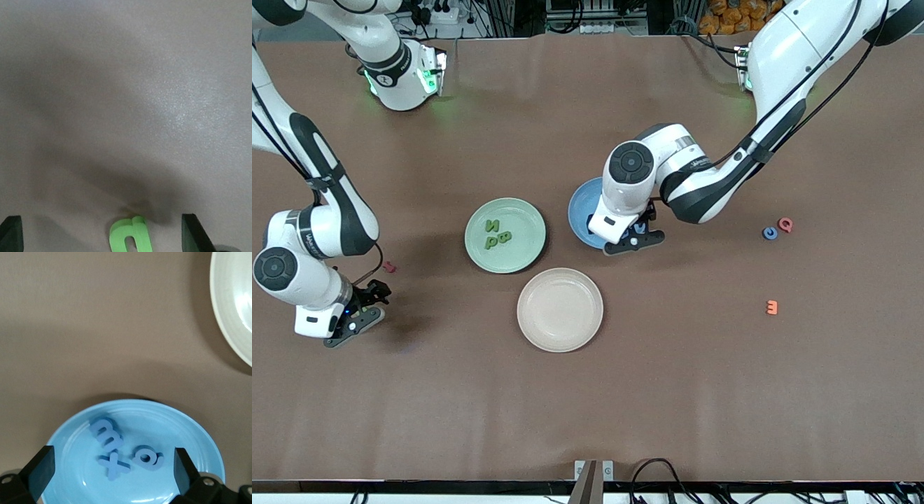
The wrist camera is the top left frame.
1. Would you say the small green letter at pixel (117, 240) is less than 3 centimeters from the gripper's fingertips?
yes
